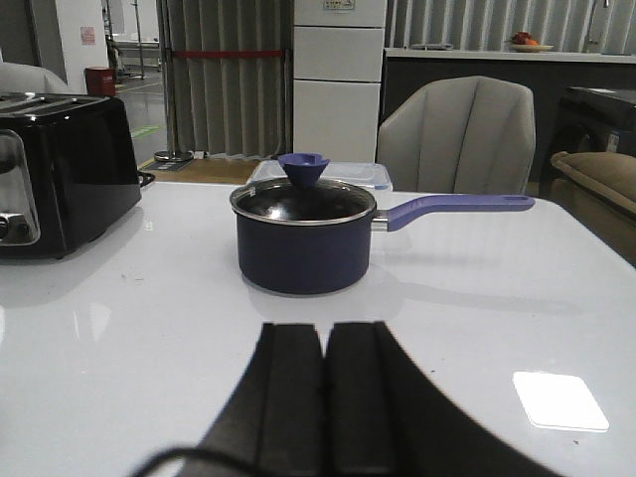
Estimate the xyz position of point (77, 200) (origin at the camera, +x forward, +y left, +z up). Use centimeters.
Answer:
(61.4, 29.6, 3.3)

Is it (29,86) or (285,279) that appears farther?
(29,86)

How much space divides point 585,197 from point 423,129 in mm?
521

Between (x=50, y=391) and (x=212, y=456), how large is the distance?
15.31 inches

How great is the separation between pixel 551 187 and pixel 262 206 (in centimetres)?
146.2

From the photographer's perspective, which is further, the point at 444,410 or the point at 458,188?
the point at 458,188

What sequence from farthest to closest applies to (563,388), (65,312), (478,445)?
(65,312)
(563,388)
(478,445)

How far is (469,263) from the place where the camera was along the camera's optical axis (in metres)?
0.635

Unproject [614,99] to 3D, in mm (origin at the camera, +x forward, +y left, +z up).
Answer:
(1727, -1049, 445)

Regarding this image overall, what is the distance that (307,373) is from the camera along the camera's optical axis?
9.4 centimetres

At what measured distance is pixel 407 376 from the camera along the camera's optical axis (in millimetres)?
94

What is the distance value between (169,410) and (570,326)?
0.396m

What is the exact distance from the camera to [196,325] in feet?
1.593

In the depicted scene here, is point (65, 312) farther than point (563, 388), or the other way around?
point (65, 312)

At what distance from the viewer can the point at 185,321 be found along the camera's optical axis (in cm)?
49.3

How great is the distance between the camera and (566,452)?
1.143 ft

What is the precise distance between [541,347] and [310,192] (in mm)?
293

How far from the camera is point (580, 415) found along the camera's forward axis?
384mm

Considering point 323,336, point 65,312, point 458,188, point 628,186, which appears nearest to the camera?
point 323,336

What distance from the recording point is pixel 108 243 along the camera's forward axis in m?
0.664

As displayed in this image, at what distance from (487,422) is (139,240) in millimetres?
494

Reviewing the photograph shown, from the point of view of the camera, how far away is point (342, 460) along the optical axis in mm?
77

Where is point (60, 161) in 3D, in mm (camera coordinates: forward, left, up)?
(579, 299, 77)
